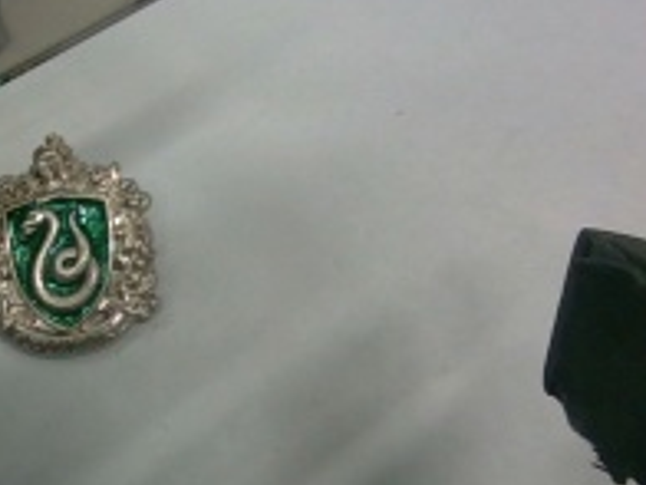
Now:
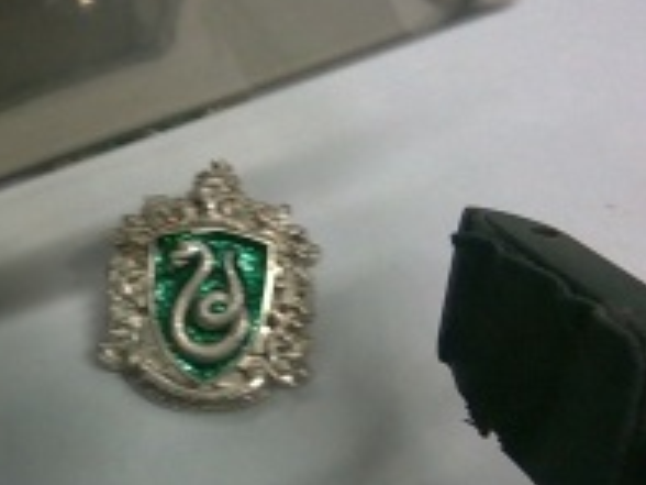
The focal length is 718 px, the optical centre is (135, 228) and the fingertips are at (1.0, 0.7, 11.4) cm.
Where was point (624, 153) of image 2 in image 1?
[407, 65]
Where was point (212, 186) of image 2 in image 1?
[48, 158]
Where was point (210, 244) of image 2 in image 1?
[54, 209]
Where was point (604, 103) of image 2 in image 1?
[388, 25]
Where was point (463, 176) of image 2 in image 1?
[275, 109]
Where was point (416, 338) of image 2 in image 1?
[249, 255]
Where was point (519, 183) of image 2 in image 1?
[323, 107]
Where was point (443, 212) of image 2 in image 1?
[262, 142]
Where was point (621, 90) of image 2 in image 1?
[400, 11]
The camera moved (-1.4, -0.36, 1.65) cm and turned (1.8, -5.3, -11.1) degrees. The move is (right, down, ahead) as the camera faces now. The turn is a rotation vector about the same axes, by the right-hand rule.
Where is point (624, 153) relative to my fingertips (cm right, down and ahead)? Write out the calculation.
In image 1: (407, 65)
Lens distortion: small
Corrected for the turn = (407, 65) rotated by (-1.8, 5.3, 11.1) degrees = (509, 146)
Disparity in x = 509 - 624 = -115 px
Pixels from centre = 509 - 135 = 374 px
Depth = (focal length * move right - pixels from centre * move ahead) / disparity = (718 * (-1.4) - 374 * 1.65) / (-115) = (-1005.2 - 617.1) / (-115) = -1622.3 / (-115) = 14.1 cm
Right of the camera = (x - centre x) * depth / focal length = (624 - 135) * 14.1 / 718 = 9.6 cm
Down from the camera = (y - centre y) * depth / focal length = (153 - 228) * 14.1 / 718 = -1.5 cm
From the fingertips = (right, down, depth) - fingertips = (9.6, -1.5, 14.1) - (1.0, 0.7, 11.4) = (8.6, -2.2, 2.7) cm
Between the fingers? no
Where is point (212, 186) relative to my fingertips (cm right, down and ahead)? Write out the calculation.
In image 1: (48, 158)
Lens distortion: small
Corrected for the turn = (48, 158) rotated by (-1.8, 5.3, 11.1) degrees = (127, 172)
Disparity in x = 127 - 212 = -85 px
Pixels from centre = 127 - 135 = -8 px
Depth = (focal length * move right - pixels from centre * move ahead) / disparity = (718 * (-1.4) - (-8) * 1.65) / (-85) = (-1005.2 - (-13.2)) / (-85) = -992 / (-85) = 11.7 cm
Right of the camera = (x - centre x) * depth / focal length = (212 - 135) * 11.7 / 718 = 1.3 cm
Down from the camera = (y - centre y) * depth / focal length = (186 - 228) * 11.7 / 718 = -0.7 cm
From the fingertips = (right, down, depth) - fingertips = (1.3, -0.7, 11.7) - (1.0, 0.7, 11.4) = (0.3, -1.4, 0.3) cm
Between the fingers? maybe
